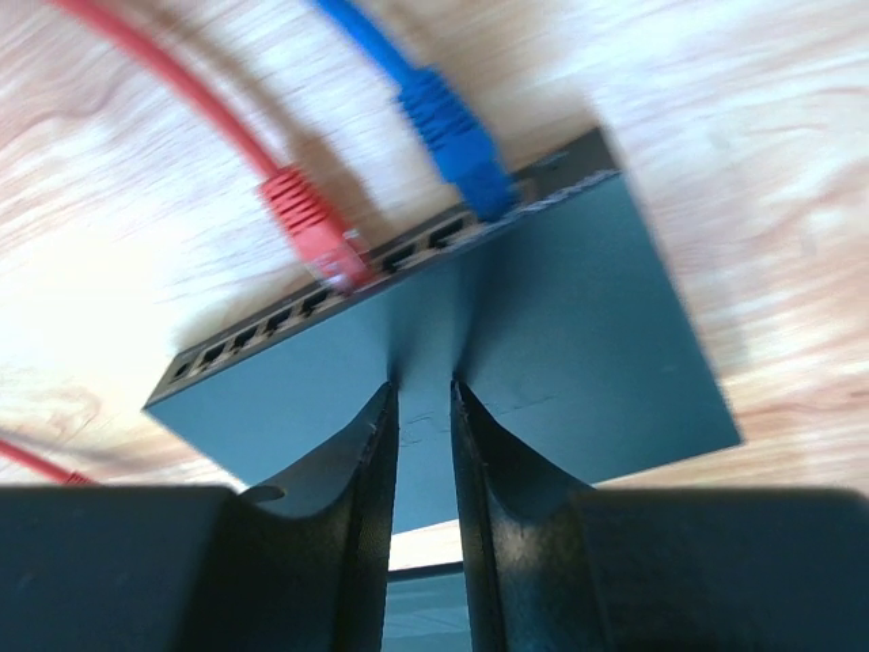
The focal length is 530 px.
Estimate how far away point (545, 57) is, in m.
0.112
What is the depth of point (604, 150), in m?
0.110
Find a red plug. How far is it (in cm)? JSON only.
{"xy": [310, 230], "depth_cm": 12.6}
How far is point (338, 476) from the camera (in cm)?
8.2
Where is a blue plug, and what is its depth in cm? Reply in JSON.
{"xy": [455, 143], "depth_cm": 10.9}
